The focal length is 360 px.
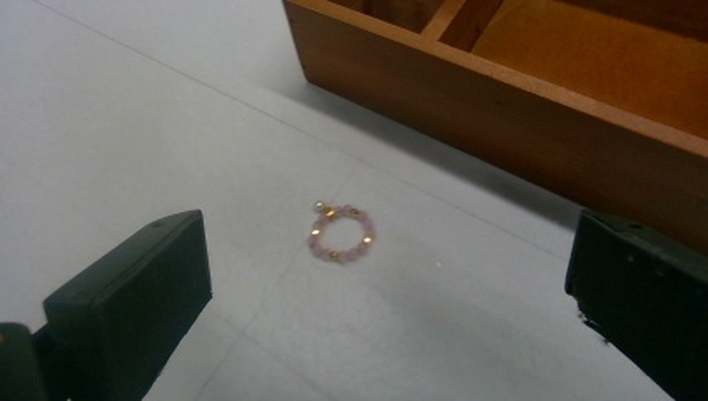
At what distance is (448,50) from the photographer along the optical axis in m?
0.132

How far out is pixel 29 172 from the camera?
0.624 ft

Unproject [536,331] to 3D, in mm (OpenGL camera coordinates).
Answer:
(70, -50, -138)

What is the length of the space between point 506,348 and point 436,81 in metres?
0.106

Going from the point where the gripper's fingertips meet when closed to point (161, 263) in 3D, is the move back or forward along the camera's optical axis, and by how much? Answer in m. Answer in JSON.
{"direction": "back", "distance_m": 0.043}

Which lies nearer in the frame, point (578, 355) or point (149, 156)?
point (578, 355)

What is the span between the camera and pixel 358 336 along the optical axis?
0.469 feet

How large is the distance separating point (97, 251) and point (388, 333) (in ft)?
0.452

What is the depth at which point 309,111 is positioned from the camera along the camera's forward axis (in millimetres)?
190

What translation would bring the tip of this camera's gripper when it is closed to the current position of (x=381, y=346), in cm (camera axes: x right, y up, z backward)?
(0.2, -5.0, -2.8)

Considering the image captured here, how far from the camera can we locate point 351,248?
157 millimetres

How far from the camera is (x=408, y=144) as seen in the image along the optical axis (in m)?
0.176

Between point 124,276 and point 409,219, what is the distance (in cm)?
11.9

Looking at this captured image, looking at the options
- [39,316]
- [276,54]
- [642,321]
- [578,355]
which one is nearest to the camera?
[642,321]

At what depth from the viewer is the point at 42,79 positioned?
0.715 feet

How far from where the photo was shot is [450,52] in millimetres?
131

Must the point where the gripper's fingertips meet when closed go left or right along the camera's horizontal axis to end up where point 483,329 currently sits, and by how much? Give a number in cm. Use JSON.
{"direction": "right", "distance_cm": 4.1}

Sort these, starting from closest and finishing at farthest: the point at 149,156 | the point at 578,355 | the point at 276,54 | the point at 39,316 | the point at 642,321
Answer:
the point at 642,321, the point at 578,355, the point at 39,316, the point at 149,156, the point at 276,54

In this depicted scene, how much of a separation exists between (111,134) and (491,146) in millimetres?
195

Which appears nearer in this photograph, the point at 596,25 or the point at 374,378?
the point at 374,378

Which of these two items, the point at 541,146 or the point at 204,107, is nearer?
the point at 541,146

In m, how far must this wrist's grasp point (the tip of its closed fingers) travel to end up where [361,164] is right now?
0.066

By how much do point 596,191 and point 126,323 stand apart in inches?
6.34

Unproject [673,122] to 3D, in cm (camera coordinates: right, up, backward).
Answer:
(14.7, 3.5, -16.5)

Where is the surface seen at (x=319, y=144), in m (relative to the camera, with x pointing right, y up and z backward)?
(-0.017, 0.028, -0.181)

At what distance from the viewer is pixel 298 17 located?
156 millimetres

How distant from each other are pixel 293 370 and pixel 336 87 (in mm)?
133
